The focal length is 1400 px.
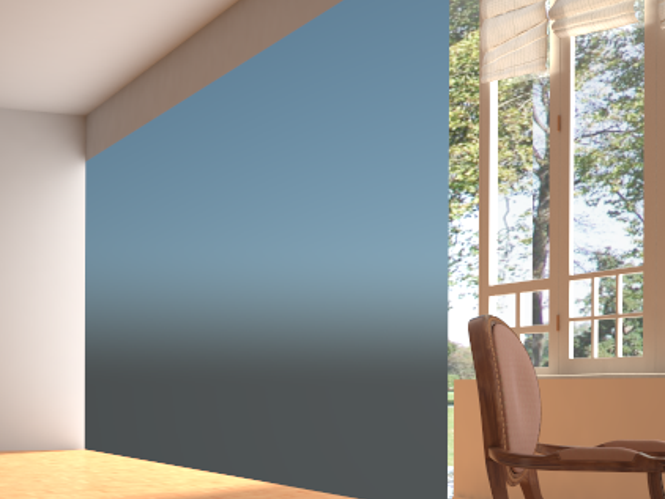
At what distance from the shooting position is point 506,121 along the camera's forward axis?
24.7ft

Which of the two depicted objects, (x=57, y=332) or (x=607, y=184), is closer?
(x=607, y=184)

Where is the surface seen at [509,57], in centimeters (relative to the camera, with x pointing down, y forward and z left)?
(-101, 741, -93)

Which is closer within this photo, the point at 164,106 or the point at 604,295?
the point at 604,295

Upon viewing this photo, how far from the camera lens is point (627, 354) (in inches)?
249

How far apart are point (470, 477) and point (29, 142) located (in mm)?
10974

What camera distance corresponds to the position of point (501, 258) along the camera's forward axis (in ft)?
24.6

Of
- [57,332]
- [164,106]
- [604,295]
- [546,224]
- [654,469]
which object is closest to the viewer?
[654,469]

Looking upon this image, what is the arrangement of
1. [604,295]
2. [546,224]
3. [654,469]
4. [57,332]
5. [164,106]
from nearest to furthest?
[654,469], [604,295], [546,224], [164,106], [57,332]

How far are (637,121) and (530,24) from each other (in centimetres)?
109

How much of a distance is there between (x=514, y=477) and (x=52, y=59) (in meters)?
11.9

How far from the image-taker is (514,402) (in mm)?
3211

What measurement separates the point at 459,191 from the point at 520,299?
679 cm

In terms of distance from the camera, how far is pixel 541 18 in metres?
7.13

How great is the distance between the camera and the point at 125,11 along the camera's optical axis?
1267cm

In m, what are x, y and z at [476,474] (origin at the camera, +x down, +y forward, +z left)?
(1.19, 7.31, -0.76)

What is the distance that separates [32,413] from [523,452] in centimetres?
1426

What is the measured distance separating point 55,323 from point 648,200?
1189 centimetres

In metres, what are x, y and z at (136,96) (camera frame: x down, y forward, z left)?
(-1.58, 15.26, 2.02)

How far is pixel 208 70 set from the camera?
42.3 ft

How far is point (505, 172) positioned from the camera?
752 centimetres

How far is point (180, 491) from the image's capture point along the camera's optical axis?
398 inches

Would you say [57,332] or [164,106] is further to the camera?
[57,332]
